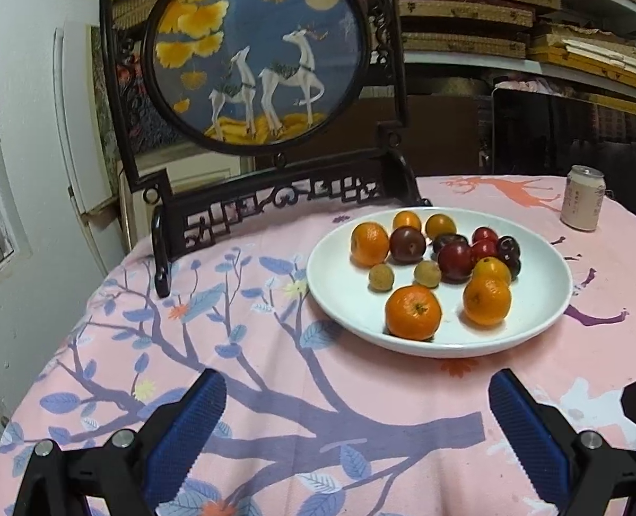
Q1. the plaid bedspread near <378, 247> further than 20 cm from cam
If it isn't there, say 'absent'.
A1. absent

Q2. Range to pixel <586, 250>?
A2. 31.9 cm

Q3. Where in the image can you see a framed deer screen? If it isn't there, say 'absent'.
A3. <255, 42>

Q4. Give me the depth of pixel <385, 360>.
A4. 23.5 cm

